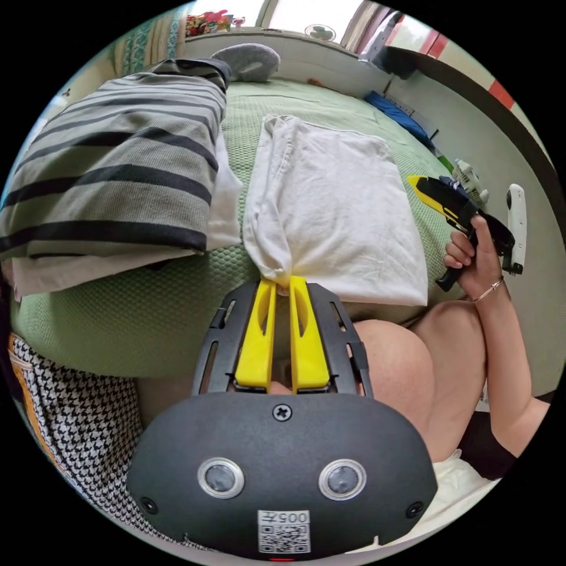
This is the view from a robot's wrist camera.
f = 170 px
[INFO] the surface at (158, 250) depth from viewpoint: 9.8cm
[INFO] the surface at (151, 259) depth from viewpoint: 10.0cm
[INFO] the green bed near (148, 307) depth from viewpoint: 14.4cm
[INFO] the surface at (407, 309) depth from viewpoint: 21.8cm
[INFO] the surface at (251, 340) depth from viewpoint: 7.7cm
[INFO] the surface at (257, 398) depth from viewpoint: 4.9cm
